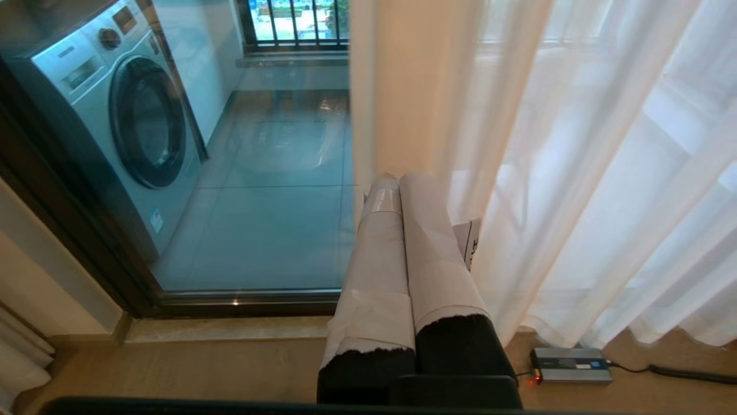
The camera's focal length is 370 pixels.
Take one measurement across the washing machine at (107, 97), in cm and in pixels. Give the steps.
True span ≈ 51.4 cm
Edge pixels: (70, 30), (178, 223)
Span in pixels = sqrt((178 - 70)^2 + (223 - 30)^2) = 221 px
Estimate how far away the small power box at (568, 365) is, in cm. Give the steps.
True span ≈ 24.7 cm
Edge pixels: (532, 365), (608, 366)
Span in pixels = sqrt((608 - 532)^2 + (366 - 365)^2) = 76 px
Distance from the camera = focal length * true span / span in pixels = 370 * 24.7 / 76 = 120.2 cm
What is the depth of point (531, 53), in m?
0.536
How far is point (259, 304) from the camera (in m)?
1.295
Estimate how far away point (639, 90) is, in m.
0.605
